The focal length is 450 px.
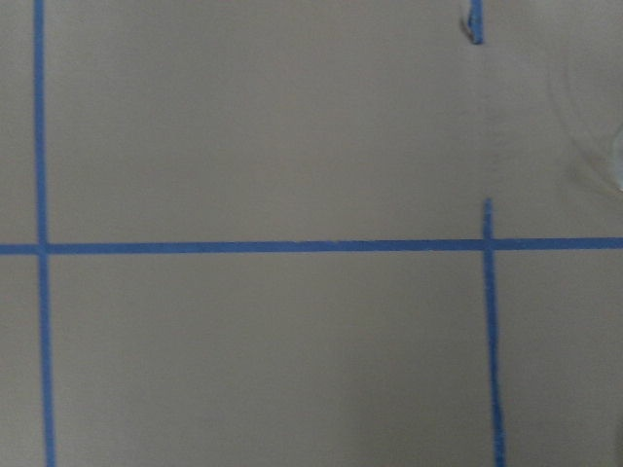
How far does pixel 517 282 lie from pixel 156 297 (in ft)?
1.045

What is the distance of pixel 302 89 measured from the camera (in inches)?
15.87

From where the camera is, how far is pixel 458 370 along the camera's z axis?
392mm

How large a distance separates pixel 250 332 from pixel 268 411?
71 millimetres

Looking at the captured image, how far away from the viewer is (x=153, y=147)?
409 millimetres

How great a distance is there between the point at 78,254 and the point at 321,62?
0.919 feet

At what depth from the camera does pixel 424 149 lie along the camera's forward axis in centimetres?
39.7

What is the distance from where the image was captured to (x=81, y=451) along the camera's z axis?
0.408 m

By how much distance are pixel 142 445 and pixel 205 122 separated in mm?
296

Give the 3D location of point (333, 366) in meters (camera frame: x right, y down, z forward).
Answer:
(0.019, 0.115, 0.398)

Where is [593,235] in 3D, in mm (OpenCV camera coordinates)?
(242, 0, 388)

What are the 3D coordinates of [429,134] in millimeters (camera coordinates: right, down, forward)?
(104, -88, 397)

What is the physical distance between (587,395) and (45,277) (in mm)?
491

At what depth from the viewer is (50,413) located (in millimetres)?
410

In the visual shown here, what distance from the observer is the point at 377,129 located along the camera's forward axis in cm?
39.9

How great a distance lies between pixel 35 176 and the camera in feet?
1.359

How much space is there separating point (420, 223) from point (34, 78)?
376mm

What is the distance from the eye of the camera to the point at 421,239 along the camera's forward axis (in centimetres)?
39.6
